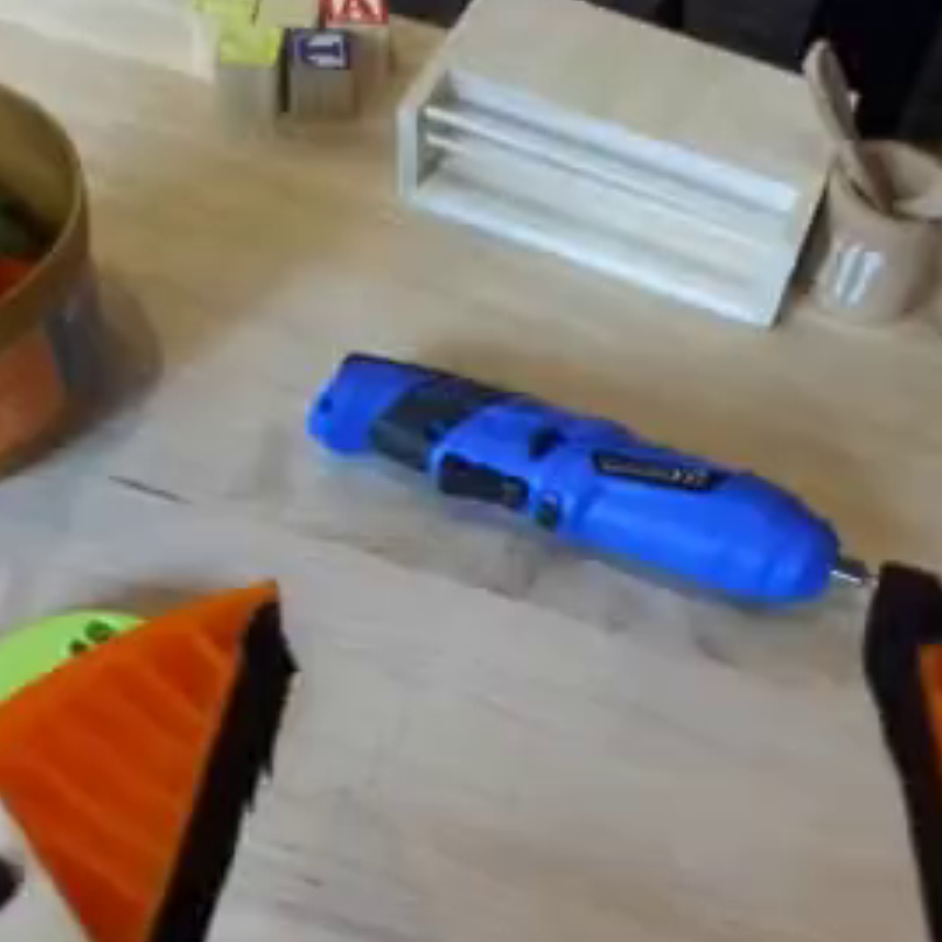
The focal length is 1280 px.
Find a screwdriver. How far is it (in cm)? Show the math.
Position in the image: (579, 474)
Opposite edges: (326, 382), (841, 577)
Size in pixels = sqrt((841 - 326)^2 + (577 - 382)^2) = 551 px
Physical size ≈ 20.8 cm
Depth = focal length * physical size / size in pixels = 1280 * 20.8 / 551 = 48.3 cm
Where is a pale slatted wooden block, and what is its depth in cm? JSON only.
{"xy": [621, 145], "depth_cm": 56.0}
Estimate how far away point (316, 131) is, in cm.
61.2
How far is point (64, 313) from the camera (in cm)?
45.3
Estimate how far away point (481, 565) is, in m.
0.499
